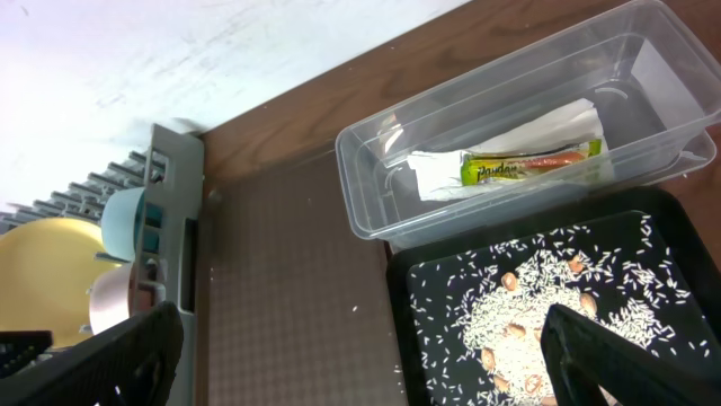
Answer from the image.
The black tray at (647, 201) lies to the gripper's right.
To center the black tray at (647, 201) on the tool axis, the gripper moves 10.6 inches right and 2.7 inches down.
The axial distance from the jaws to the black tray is 9.3 inches.
